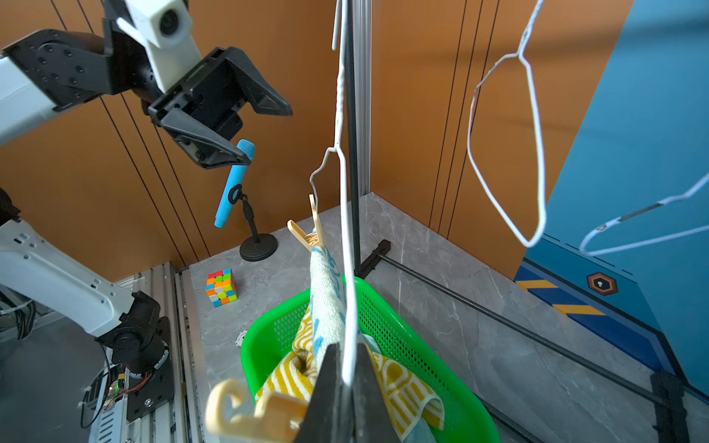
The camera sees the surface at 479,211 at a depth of 66 cm.
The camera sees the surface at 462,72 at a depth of 59 cm.
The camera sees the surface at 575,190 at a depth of 48 cm.
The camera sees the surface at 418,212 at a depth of 86 cm.
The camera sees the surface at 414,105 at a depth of 73 cm.
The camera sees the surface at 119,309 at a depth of 41 cm.
